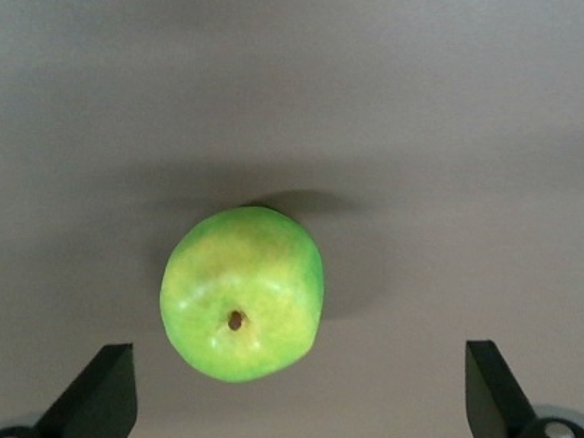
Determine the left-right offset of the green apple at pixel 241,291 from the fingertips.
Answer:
1.2 in left.
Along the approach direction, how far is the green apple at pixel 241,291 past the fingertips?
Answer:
3.3 in.
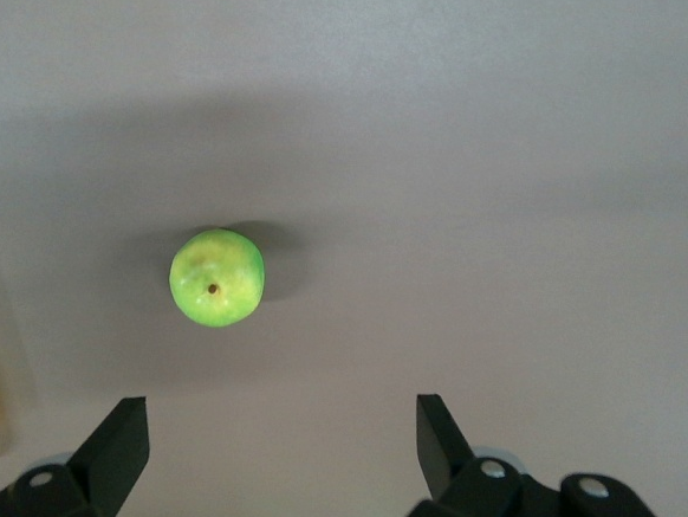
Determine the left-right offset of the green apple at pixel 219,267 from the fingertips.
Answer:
2.4 in left.
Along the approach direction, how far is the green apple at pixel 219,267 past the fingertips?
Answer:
8.1 in.
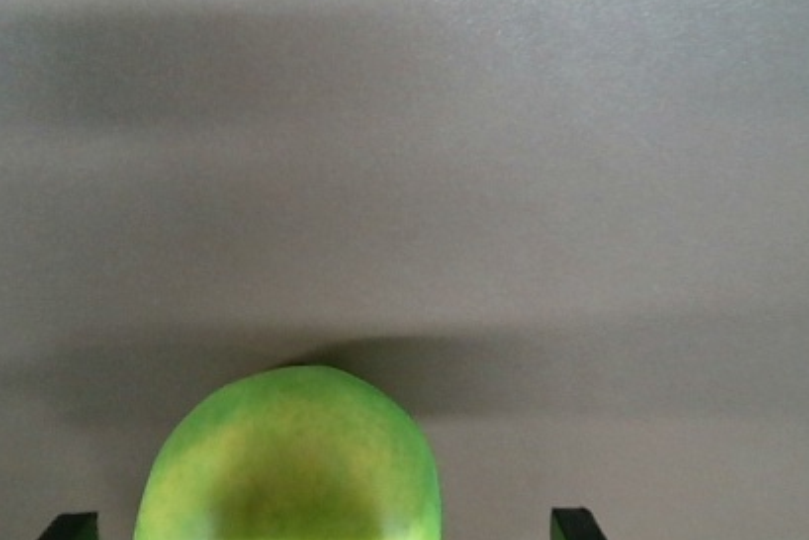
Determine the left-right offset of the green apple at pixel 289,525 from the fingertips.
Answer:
0.3 in left.
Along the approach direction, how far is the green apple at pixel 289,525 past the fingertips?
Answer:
0.2 in.
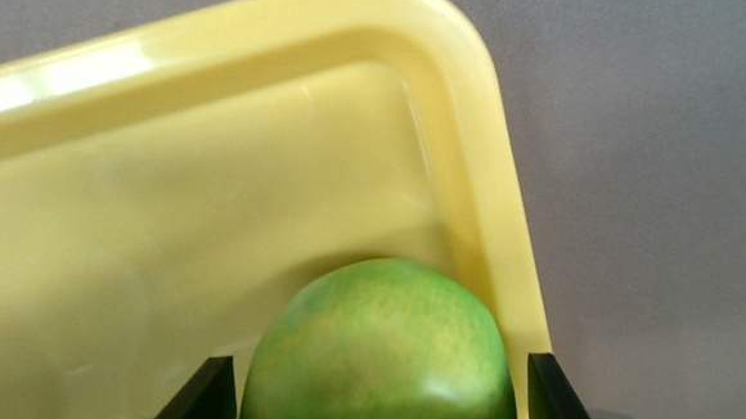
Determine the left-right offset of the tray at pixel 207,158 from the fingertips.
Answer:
2.3 in left.
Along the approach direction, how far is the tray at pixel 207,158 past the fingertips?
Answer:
0.3 in.
